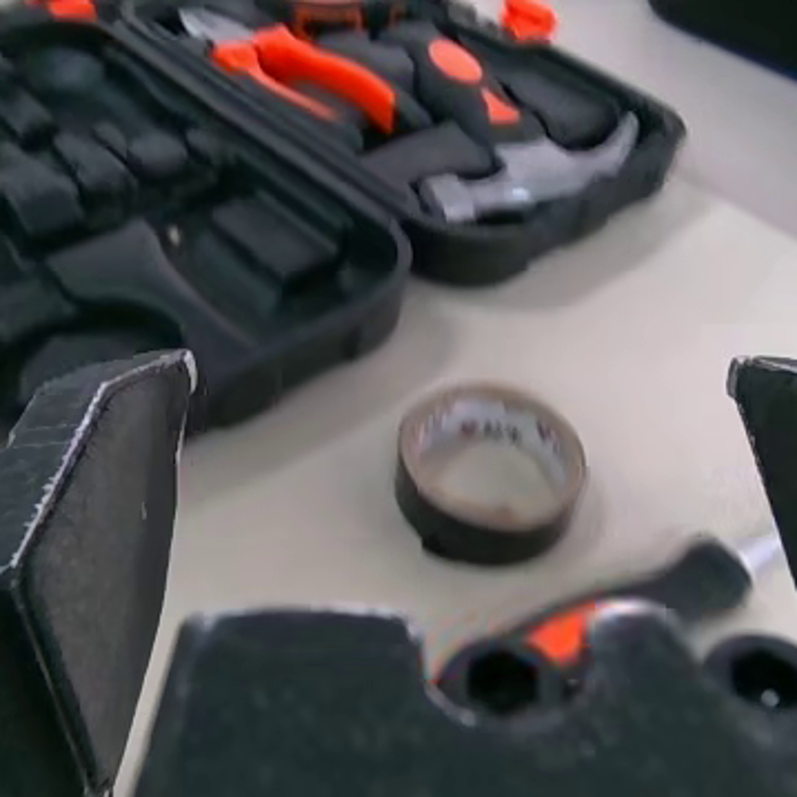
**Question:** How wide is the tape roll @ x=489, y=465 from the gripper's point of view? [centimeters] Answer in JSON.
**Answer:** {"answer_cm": 4.8}

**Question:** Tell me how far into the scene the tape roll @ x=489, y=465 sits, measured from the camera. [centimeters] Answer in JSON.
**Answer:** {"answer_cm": 24.0}

